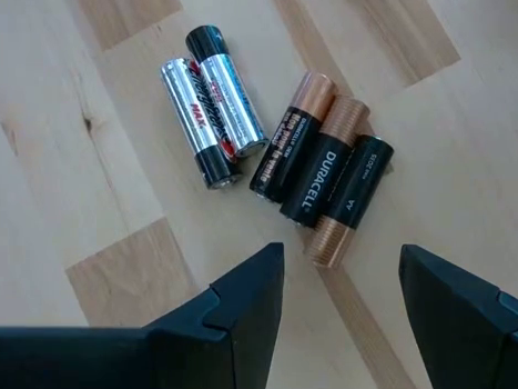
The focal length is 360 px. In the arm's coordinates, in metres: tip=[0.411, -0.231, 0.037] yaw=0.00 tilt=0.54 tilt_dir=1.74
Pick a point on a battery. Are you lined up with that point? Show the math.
Battery: at (196, 115)
Going straight down, the gripper lands at: (346, 263)
Offset right in the picture ≈ -0.053 m
Offset up in the picture ≈ 0.052 m
Picture right, in the arm's axes = (cos(yaw), sin(yaw)) = (cos(0.00), sin(0.00)) = (1.000, 0.000)
Picture up, in the arm's axes = (-sin(yaw), cos(yaw)) = (0.000, 1.000)
Move = offset right · picture right + offset up · picture up = -0.053 · (1.000, 0.000) + 0.052 · (0.000, 1.000) = (-0.053, 0.052) m
New position = tip + move = (0.411, -0.231) + (-0.053, 0.052) = (0.358, -0.179) m
Distance to move = √((-0.053)² + 0.052²) = 0.074 m
Lined up (within 0.02 m)? 0.074 ≥ 0.02, so no
